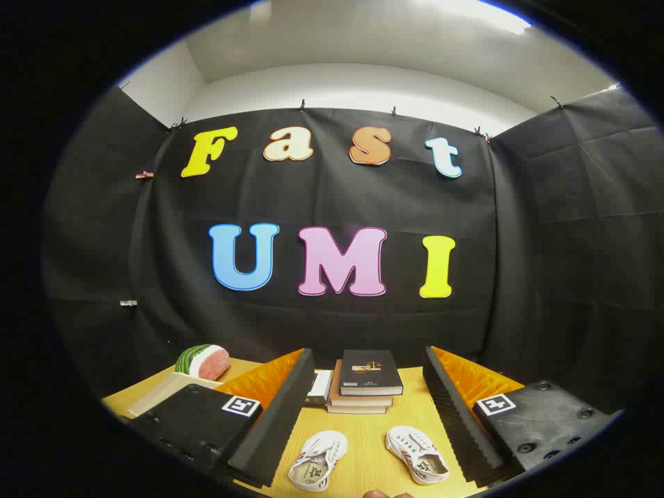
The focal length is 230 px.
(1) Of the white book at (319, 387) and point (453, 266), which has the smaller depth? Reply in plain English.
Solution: Going with the white book at (319, 387).
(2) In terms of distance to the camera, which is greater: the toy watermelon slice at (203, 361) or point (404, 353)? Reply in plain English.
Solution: The more distant is point (404, 353).
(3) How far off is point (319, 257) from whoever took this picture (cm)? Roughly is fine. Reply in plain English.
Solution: 92 centimetres, roughly.
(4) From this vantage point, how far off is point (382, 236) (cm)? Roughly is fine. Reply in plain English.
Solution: 92 centimetres, roughly.
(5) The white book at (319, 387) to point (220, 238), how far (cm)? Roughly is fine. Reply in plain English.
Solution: Best guess: 78 centimetres.
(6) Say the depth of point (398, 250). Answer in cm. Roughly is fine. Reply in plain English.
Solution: 92 centimetres.
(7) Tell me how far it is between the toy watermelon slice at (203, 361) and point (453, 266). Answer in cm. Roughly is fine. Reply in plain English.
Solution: The distance is about 109 centimetres.
